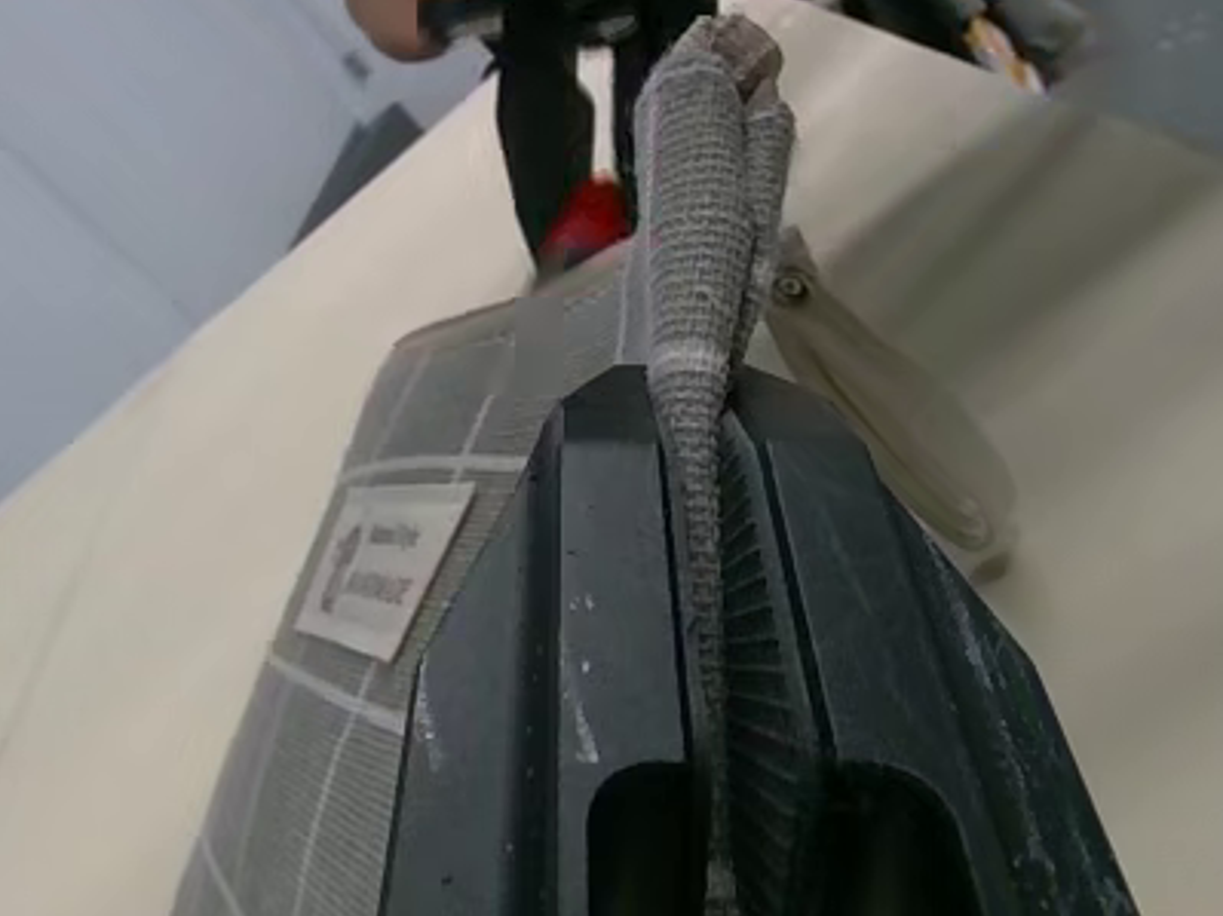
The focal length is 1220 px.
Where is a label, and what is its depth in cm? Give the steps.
Location: (390, 540)
Edge pixels: (348, 647), (413, 485)
Apparent span = √((413 - 348)² + (647 - 485)²) = 175 px
True span ≈ 2.9 cm
Depth = focal length × true span / apparent span = 1220 × 2.9 / 175 = 20.2 cm
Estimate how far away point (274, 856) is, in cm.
19.4
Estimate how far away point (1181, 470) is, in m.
0.177
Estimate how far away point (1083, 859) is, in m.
0.059
